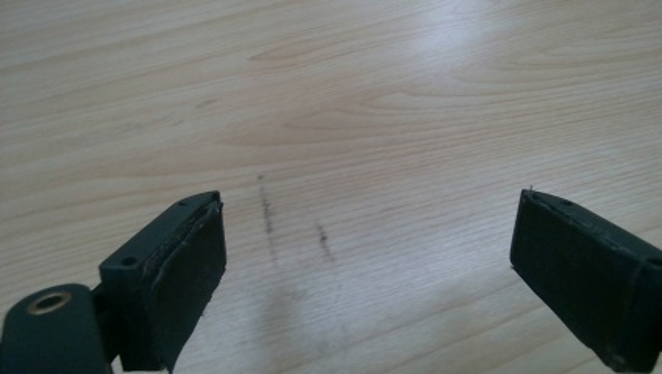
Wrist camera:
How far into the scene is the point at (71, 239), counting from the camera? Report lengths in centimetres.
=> 14.7 centimeters
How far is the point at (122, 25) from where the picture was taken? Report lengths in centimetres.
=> 22.2 centimeters
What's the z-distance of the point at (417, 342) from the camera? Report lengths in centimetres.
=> 11.9 centimeters
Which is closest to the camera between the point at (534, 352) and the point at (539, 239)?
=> the point at (539, 239)
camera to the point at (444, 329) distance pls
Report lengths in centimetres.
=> 12.1 centimeters
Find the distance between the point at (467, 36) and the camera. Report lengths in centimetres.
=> 19.7 centimeters
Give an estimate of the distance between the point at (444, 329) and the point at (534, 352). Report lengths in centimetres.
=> 3.0 centimeters
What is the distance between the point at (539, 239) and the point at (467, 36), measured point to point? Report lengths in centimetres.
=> 15.4 centimeters
